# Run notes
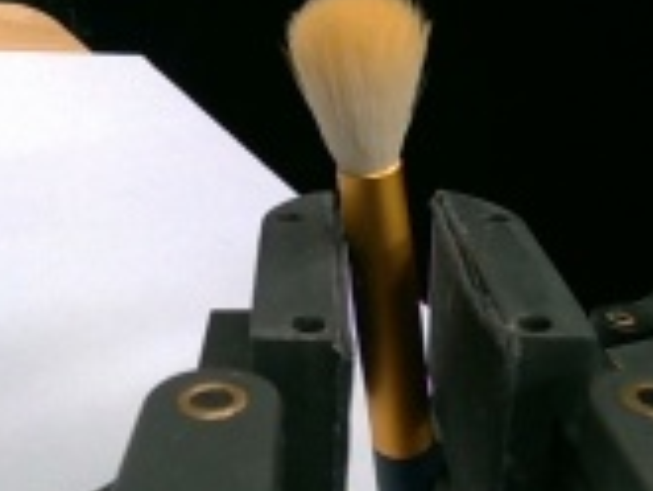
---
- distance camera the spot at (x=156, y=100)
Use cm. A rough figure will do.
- 52cm
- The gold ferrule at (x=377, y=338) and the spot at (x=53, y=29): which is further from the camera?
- the spot at (x=53, y=29)
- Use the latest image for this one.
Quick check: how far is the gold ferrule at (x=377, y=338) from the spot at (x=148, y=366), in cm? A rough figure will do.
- 26cm
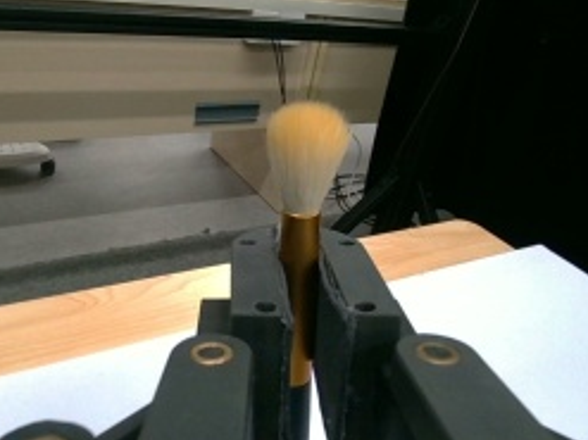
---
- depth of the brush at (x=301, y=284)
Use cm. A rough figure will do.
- 10cm
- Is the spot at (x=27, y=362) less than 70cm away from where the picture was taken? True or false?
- true
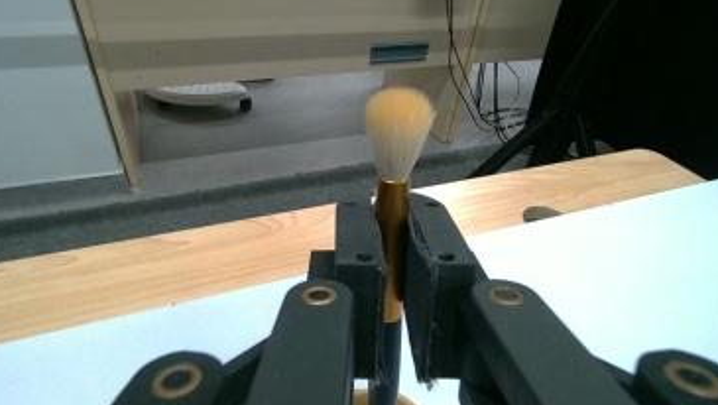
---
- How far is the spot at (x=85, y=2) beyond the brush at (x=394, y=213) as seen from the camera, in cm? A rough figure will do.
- 91cm
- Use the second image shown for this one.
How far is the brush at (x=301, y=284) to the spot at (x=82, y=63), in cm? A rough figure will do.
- 133cm
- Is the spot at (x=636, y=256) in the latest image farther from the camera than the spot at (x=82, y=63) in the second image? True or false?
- false
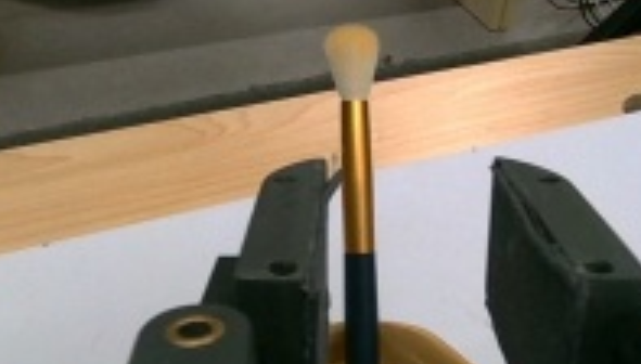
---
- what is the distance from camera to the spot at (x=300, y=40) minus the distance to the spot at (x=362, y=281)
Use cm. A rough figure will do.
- 149cm
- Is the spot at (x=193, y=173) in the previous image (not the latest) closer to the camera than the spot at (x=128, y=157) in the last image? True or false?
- false
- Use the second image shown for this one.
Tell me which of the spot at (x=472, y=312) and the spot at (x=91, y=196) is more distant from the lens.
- the spot at (x=91, y=196)
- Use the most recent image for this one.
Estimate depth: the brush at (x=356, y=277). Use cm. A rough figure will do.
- 13cm
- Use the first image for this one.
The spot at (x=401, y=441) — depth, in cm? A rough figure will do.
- 9cm
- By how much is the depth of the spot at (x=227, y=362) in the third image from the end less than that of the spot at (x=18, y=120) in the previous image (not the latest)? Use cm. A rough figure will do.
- 100cm
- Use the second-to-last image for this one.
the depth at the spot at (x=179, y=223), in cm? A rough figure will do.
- 123cm
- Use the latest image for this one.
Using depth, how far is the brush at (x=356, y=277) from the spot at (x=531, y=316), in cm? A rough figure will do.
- 5cm
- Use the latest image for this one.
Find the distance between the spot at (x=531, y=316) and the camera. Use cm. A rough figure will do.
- 9cm
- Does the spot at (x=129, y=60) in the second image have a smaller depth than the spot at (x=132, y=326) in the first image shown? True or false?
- false
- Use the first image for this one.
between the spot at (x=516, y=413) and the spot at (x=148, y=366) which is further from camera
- the spot at (x=148, y=366)
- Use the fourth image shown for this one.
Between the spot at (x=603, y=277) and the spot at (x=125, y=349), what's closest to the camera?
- the spot at (x=603, y=277)
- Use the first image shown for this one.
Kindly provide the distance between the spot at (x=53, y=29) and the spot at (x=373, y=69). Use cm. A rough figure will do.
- 55cm
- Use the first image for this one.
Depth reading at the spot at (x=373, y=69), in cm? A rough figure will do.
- 8cm
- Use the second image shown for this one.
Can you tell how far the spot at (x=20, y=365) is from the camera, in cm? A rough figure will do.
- 35cm
